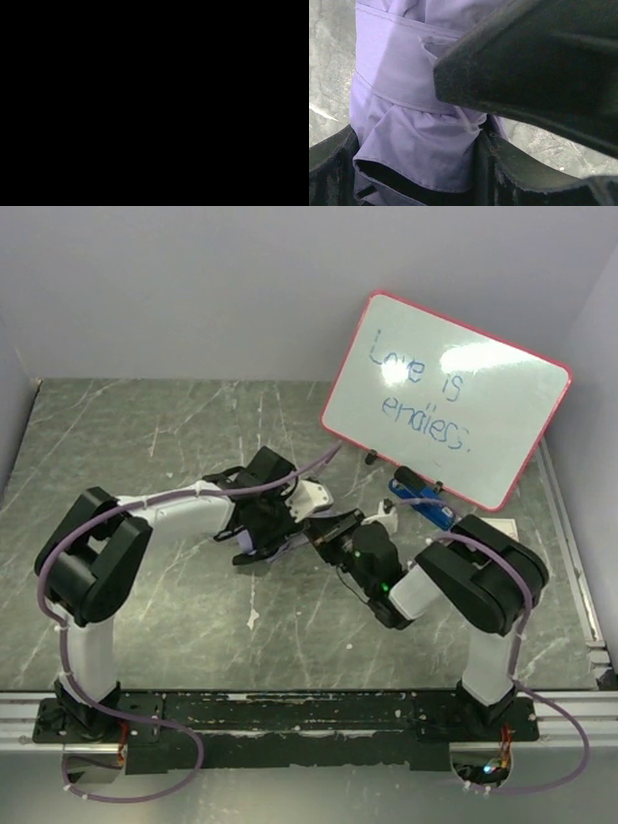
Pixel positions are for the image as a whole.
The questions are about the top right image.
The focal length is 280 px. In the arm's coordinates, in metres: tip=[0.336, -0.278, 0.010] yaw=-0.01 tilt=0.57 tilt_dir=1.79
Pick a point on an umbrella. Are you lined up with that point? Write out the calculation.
Umbrella: pixel (420, 55)
Going straight down, the gripper lands at: (423, 116)
Error right in the image: about 0.009 m
Error up in the image: about 0.044 m
Image right, in the arm's axes = (cos(yaw), sin(yaw)) = (cos(-0.01), sin(-0.01)) = (1.000, -0.010)
Image up, in the arm's axes = (-sin(yaw), cos(yaw)) = (0.010, 1.000)
Move = error right * image right + error up * image up = 0.009 * (1.000, -0.010) + 0.044 * (0.010, 1.000) = (0.009, 0.044) m
Target = tip + move = (0.336, -0.278) + (0.009, 0.044) = (0.345, -0.234) m
Distance to move = sqrt(0.009^2 + 0.044^2) = 0.045 m
Lined up (within 0.02 m)? 0.045 >= 0.02, so no
